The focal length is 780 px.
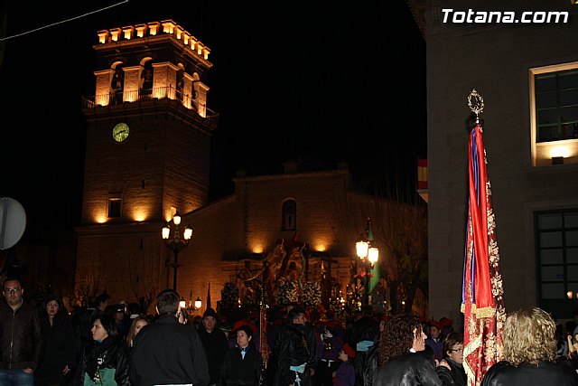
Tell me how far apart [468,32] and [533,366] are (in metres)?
14.3

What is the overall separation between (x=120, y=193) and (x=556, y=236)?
41.2m

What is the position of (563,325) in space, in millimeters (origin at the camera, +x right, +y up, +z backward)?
(5468, -2648, -15617)

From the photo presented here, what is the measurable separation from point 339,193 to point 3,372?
4067 centimetres

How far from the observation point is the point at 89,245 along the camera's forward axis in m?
54.2

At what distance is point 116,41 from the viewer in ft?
184

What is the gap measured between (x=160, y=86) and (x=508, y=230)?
40.7 m

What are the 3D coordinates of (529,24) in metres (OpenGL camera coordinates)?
(5.32, 3.71, -17.31)

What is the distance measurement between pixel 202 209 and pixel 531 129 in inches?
1483

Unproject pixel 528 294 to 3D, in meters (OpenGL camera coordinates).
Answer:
(5.04, -2.13, -16.47)

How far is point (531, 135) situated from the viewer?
17062 mm

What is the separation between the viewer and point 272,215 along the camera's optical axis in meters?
51.5

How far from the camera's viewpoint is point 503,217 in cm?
1702

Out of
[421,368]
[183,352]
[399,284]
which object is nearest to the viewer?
[421,368]

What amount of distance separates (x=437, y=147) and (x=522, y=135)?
1.91 metres

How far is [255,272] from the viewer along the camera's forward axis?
4956cm

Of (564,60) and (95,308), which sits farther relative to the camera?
(564,60)

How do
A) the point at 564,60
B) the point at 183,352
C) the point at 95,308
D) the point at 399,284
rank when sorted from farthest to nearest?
the point at 399,284 → the point at 564,60 → the point at 95,308 → the point at 183,352

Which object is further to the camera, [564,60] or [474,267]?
[564,60]

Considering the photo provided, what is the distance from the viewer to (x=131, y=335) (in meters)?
9.46

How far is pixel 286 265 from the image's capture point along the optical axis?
156ft

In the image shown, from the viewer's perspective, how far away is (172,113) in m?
54.0

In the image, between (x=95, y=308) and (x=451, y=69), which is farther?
(x=451, y=69)
